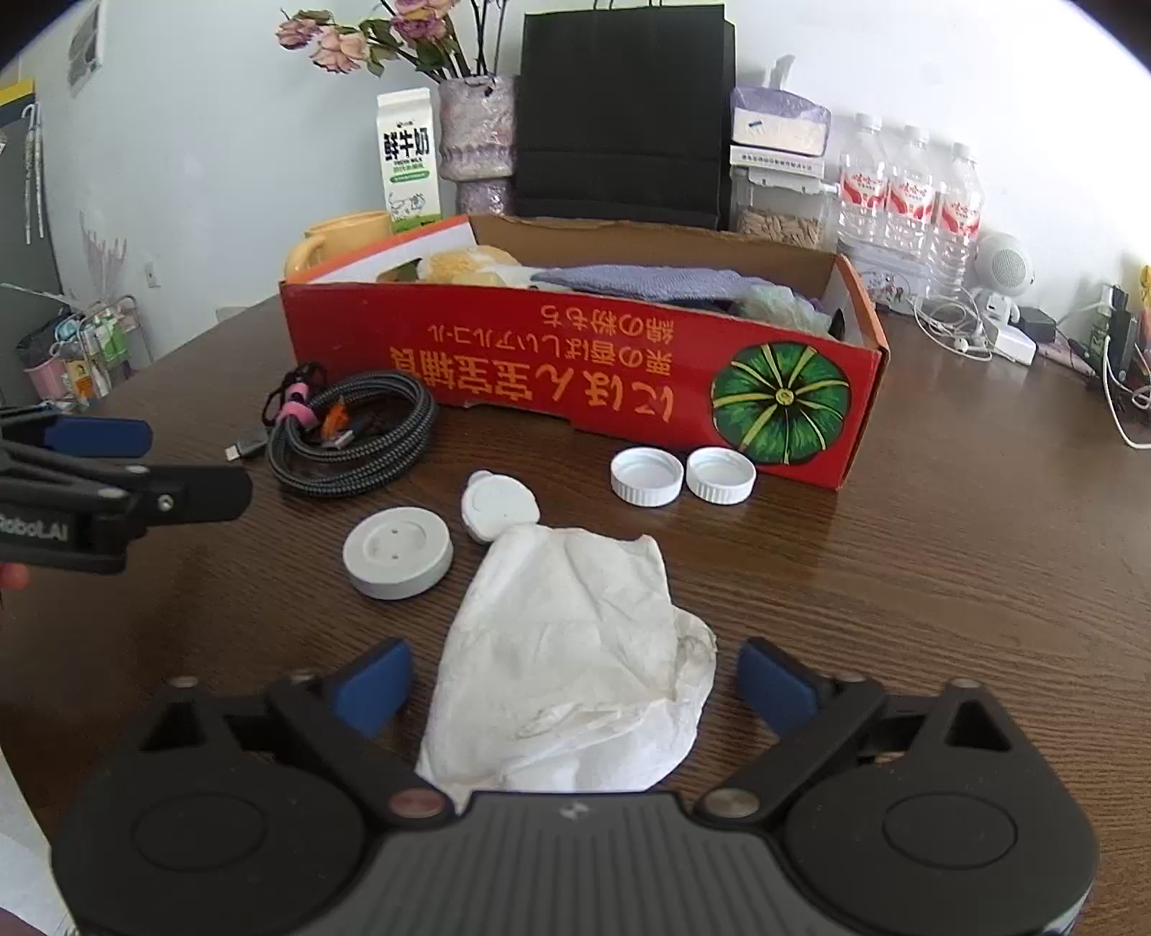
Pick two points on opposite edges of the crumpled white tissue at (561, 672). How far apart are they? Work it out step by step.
True span ≈ 6.9 cm
Edges: (443, 646), (704, 705)
Apparent span = √((704 - 443)² + (705 - 646)²) = 268 px
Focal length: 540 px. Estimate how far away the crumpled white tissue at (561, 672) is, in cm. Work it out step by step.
Distance from the camera = focal length × true span / apparent span = 540 × 6.9 / 268 = 13.9 cm
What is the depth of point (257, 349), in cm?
38.3
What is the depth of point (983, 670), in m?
0.148
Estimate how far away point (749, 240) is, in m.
0.358
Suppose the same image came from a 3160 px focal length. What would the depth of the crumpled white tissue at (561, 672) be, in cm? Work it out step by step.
Distance from the camera = focal length × true span / apparent span = 3160 × 6.9 / 268 = 81.4 cm
